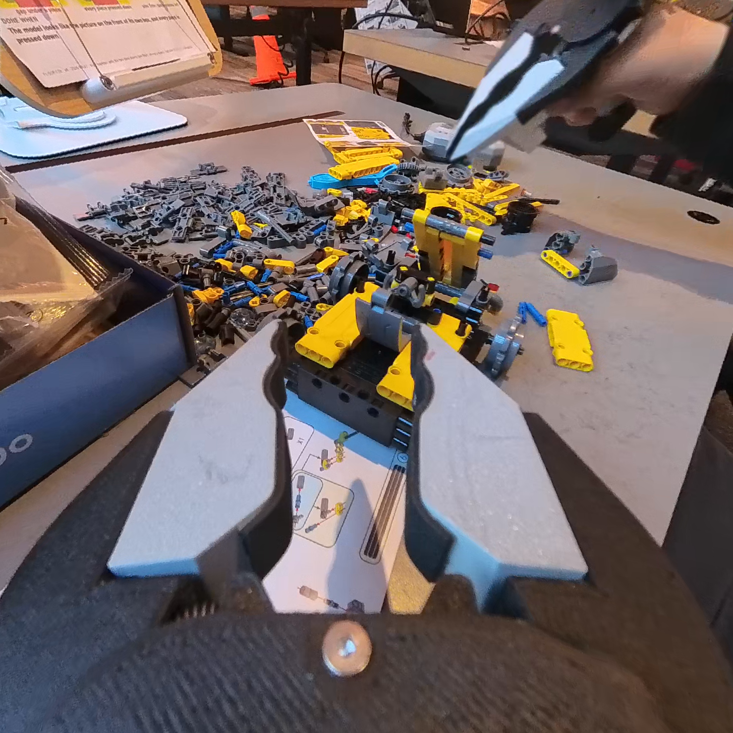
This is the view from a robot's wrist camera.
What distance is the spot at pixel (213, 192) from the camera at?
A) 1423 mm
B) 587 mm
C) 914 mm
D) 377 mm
D
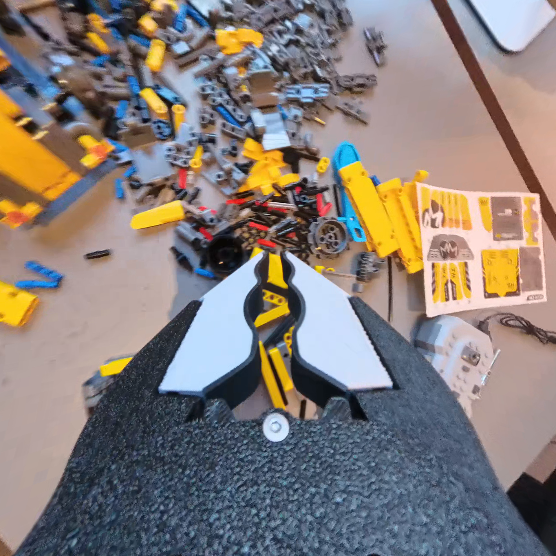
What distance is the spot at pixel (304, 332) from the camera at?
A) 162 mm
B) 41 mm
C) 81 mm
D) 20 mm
C
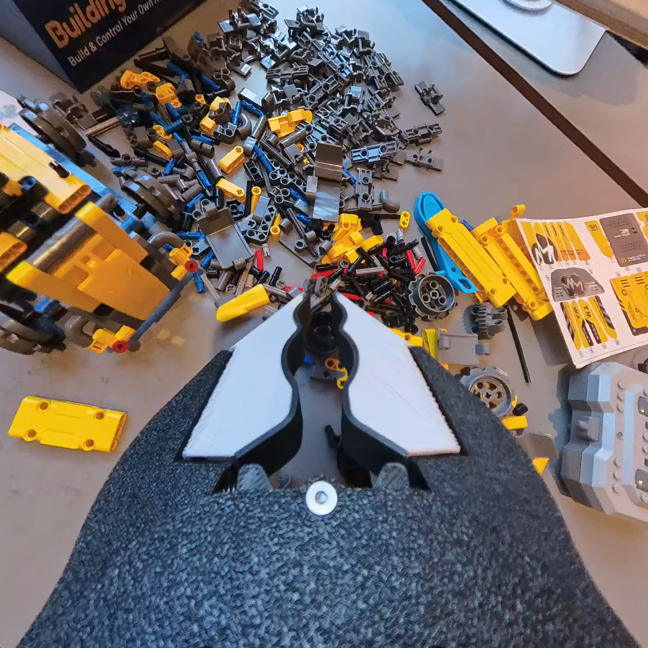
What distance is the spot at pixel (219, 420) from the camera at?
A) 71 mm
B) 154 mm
A
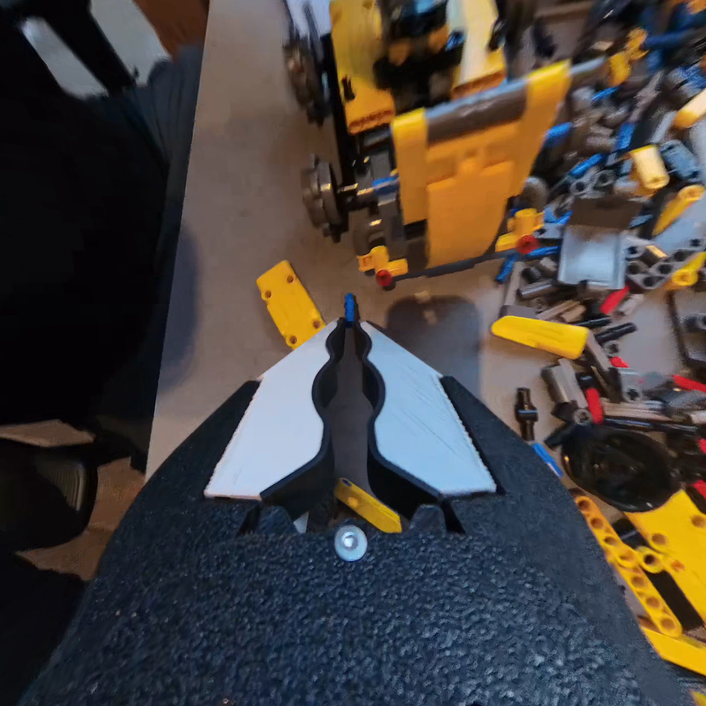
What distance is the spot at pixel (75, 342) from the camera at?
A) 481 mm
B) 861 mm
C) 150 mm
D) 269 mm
D
